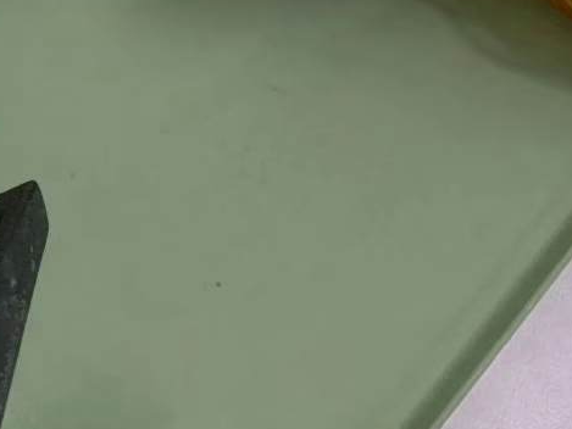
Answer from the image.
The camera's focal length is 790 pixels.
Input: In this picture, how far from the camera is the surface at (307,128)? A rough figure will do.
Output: 0.30 meters
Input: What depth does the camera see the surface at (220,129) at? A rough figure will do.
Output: 0.29 meters
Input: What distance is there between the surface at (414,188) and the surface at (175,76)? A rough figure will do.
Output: 0.10 meters
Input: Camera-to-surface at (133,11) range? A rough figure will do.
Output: 0.30 meters
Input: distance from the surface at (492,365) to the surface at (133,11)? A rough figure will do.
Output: 0.19 meters
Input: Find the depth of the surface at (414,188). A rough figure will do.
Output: 0.30 meters
